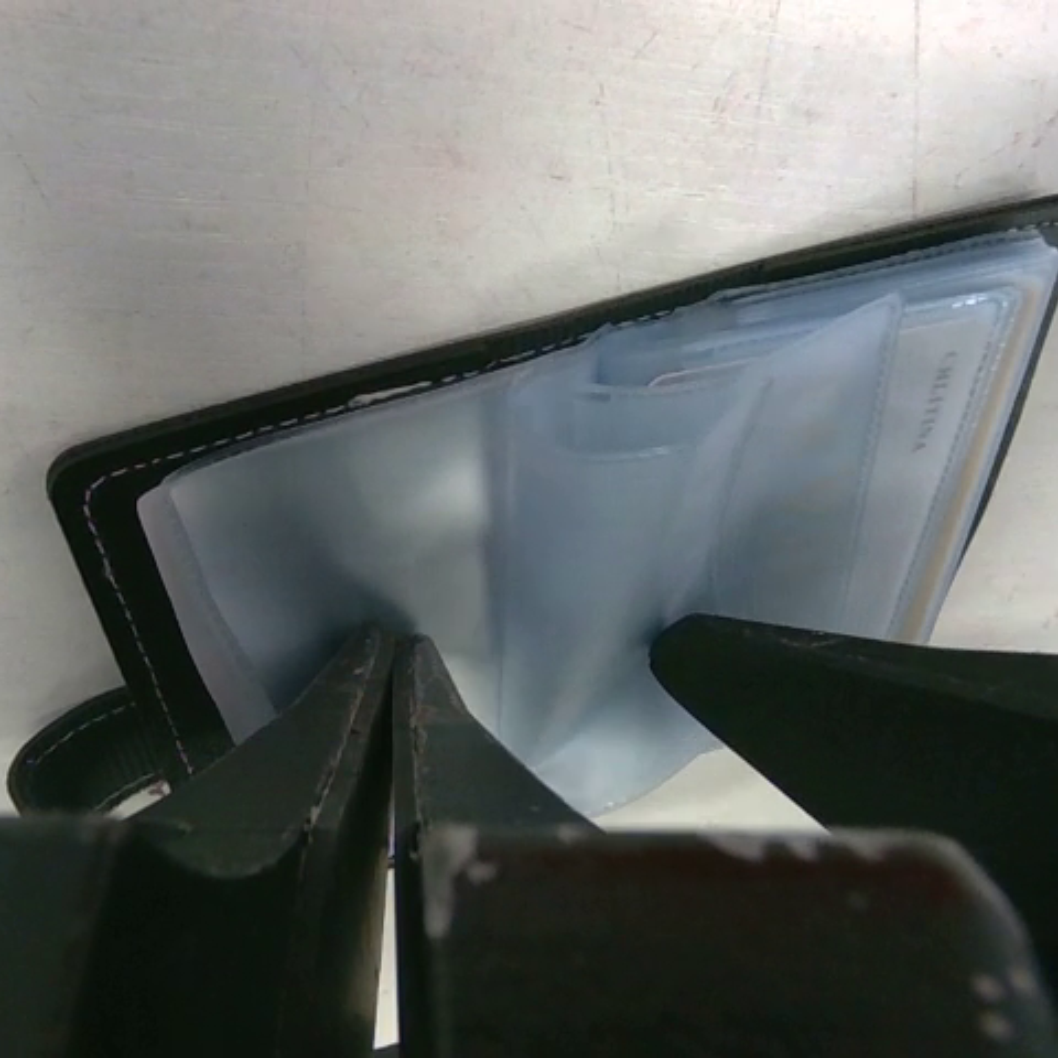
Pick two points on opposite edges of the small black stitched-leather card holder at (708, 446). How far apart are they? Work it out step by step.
Physical span ≈ 15.1 cm
Edges: (125, 683), (1006, 445)
Span in pixels = sqrt((1006 - 125)^2 + (683 - 445)^2) = 913 px
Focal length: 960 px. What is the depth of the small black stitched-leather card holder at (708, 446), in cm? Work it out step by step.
Depth = focal length * physical span / span in pixels = 960 * 15.1 / 913 = 15.9 cm
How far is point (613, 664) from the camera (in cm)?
16.8
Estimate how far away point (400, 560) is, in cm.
14.2
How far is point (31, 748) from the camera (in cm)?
14.0
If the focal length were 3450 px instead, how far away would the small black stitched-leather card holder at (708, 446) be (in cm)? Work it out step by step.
Depth = focal length * physical span / span in pixels = 3450 * 15.1 / 913 = 57.1 cm
